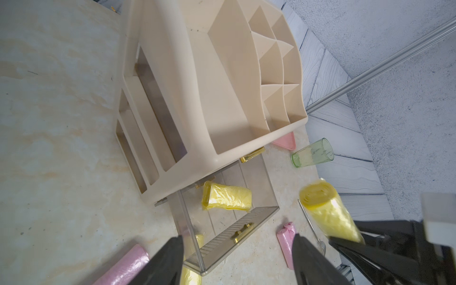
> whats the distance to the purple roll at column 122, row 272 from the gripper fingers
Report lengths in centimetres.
24.7 cm
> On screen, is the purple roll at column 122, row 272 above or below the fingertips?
Below
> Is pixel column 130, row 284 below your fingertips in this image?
Yes
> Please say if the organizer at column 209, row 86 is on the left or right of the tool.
Left
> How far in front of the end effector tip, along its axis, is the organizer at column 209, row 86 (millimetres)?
121 mm
